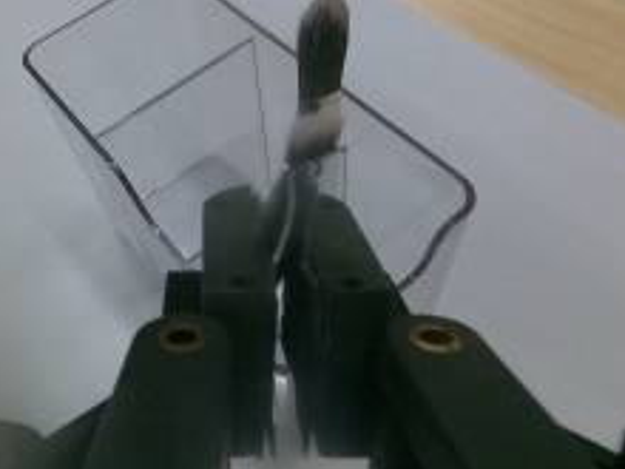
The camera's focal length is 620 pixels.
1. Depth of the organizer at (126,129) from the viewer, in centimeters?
16.8 centimeters
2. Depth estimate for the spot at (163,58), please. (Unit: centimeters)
21.1 centimeters
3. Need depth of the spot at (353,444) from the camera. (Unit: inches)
3.4 inches
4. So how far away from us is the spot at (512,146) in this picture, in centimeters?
27.6 centimeters
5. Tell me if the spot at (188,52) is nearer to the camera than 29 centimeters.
yep
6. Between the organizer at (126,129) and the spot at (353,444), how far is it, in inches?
4.6 inches
